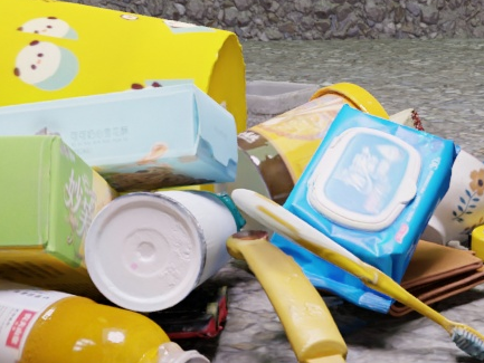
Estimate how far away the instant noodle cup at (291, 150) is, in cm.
79.6
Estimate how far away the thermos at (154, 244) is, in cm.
67.3
